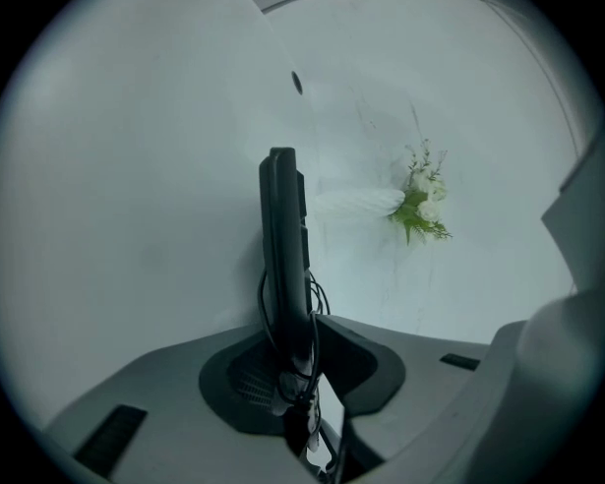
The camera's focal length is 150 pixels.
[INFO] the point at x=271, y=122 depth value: 19.4 cm
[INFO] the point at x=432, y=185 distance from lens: 24.9 cm
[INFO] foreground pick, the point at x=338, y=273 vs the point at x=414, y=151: The point at x=414, y=151
